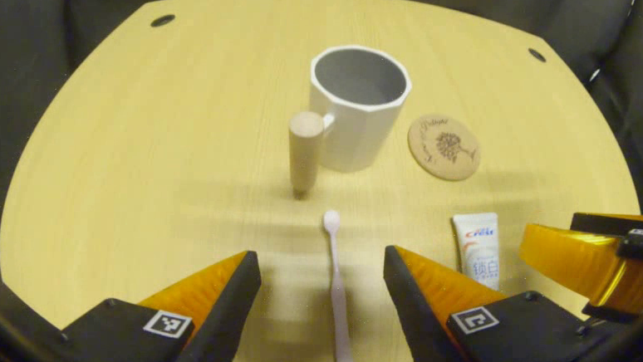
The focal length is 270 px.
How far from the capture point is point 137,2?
1.602ft

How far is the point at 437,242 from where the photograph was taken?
0.748 ft

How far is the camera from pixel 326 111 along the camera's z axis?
0.188m

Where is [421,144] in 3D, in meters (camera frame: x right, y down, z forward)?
(0.110, -0.042, 0.273)

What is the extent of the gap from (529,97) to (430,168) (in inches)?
11.92

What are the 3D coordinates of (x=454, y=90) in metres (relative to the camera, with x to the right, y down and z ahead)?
(0.195, -0.141, 0.324)

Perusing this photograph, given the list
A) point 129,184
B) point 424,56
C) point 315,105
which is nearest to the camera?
point 315,105

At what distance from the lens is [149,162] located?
0.806 feet

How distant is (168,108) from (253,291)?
0.274 m

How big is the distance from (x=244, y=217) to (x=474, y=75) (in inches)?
16.08

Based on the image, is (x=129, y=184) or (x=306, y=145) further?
(x=129, y=184)

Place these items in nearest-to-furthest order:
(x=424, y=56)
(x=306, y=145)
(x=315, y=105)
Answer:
(x=306, y=145)
(x=315, y=105)
(x=424, y=56)

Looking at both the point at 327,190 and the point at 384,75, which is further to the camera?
the point at 327,190

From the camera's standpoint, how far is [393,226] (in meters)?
0.235

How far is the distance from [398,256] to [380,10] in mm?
550

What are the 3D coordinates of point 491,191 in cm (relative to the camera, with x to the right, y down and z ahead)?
(19.0, 2.1, 25.3)

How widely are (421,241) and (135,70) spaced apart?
477 mm

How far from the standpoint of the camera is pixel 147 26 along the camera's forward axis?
0.383 metres

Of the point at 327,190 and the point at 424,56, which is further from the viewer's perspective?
the point at 424,56

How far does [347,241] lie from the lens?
0.746ft

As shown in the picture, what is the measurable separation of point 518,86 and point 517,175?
8.98 inches

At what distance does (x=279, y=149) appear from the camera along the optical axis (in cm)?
26.5

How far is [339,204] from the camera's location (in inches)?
9.53
